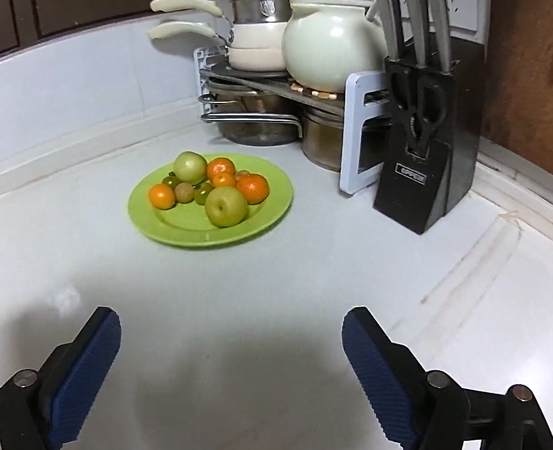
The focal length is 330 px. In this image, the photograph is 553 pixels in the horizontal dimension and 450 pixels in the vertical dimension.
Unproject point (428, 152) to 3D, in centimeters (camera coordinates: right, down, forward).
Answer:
(17.7, -8.1, 34.9)

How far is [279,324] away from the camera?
29.5 centimetres

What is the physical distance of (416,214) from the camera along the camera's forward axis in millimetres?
385

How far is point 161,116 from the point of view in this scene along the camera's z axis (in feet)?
2.072

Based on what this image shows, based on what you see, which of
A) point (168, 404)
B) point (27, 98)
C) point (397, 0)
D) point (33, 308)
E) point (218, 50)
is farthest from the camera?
point (218, 50)

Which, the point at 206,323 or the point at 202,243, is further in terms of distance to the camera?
the point at 202,243

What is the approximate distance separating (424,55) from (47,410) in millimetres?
365

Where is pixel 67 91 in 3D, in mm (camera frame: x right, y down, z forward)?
(-384, -251, 495)

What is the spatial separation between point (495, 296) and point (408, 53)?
0.918ft

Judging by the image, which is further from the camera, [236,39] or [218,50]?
[218,50]

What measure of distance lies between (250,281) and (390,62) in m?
0.273

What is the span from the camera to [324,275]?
343 mm

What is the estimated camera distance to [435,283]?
330 mm

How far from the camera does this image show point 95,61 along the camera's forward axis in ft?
1.641

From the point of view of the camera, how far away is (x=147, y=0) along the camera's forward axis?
1.795 ft

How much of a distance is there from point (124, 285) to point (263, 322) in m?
0.154

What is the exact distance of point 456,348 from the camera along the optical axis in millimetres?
264

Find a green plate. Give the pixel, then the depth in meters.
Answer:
[277,202], 0.418 meters
